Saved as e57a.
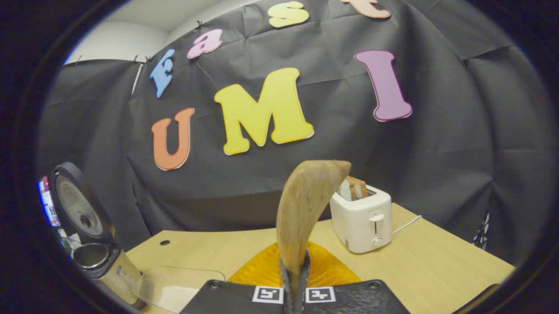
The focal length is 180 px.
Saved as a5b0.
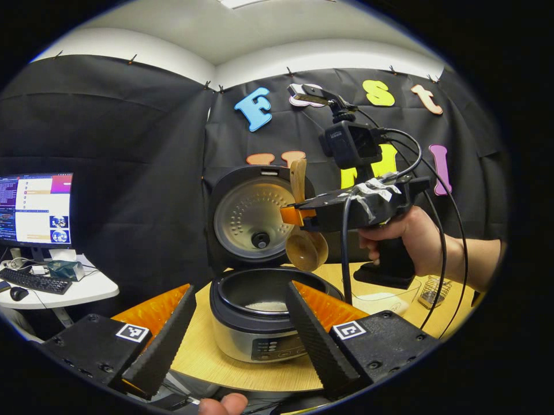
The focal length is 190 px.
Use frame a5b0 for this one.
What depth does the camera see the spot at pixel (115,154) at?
I'd say 21.4 in.
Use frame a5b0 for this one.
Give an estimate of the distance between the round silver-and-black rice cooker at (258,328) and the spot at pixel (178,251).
Around 33.3 in.
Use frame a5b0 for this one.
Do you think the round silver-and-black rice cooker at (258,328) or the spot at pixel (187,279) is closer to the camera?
Going with the round silver-and-black rice cooker at (258,328).
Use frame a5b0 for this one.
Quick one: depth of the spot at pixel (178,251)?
It's 33.3 in away.
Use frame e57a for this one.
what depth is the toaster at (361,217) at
Roughly 13.6 in.
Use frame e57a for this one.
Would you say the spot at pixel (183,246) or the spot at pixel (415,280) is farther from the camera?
I think the spot at pixel (183,246).
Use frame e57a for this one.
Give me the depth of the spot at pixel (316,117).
Around 22.8 in.
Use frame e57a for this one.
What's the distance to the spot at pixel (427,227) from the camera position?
Roughly 14.4 in from the viewpoint.
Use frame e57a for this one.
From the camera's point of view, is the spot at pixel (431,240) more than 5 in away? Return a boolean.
True
